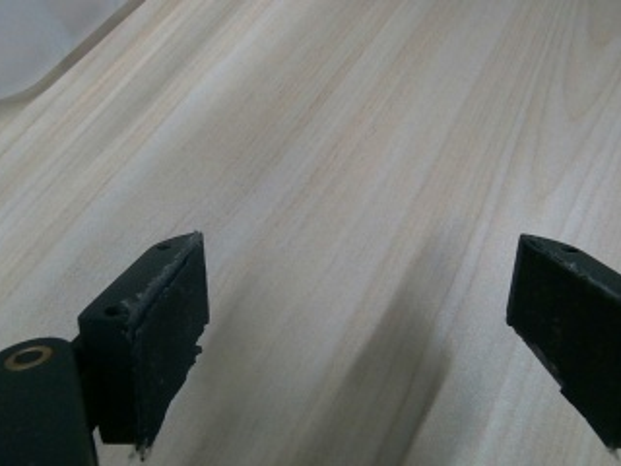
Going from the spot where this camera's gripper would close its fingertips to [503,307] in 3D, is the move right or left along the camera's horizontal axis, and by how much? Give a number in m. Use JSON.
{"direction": "right", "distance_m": 0.046}

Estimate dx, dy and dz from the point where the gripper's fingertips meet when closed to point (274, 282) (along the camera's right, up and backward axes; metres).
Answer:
(-0.023, -0.007, -0.009)

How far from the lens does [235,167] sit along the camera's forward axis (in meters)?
0.13

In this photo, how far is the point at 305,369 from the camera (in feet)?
0.38

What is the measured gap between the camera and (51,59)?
0.13 metres

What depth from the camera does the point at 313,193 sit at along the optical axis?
13.3 centimetres

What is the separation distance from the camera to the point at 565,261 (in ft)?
0.26

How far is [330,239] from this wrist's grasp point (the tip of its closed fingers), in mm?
17

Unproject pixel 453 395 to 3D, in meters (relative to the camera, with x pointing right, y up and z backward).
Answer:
(0.040, -0.045, -0.115)

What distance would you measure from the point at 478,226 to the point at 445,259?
0.66 inches

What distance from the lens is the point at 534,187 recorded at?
0.464 feet

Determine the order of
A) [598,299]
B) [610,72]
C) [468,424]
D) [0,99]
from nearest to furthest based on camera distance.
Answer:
1. [598,299]
2. [468,424]
3. [0,99]
4. [610,72]

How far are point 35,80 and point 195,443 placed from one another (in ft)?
0.38

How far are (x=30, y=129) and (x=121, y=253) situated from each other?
0.169 ft

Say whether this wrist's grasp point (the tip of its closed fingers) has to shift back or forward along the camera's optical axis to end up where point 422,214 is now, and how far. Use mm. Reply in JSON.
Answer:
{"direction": "forward", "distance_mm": 21}

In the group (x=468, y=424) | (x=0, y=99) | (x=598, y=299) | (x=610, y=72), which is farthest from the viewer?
(x=610, y=72)

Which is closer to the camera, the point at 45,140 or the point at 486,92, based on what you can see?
the point at 45,140

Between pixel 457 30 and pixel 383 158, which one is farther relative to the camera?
pixel 457 30

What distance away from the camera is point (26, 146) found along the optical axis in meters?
0.13

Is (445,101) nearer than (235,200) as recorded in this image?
No

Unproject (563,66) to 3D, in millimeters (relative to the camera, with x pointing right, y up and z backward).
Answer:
(100, 65, -162)

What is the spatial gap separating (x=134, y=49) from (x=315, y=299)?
10.6 centimetres

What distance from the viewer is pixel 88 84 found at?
0.14 m

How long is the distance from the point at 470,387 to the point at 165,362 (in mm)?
85

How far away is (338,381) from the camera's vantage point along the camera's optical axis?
0.374 ft

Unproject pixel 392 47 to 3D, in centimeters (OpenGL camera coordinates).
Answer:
(3.1, 7.0, -15.7)
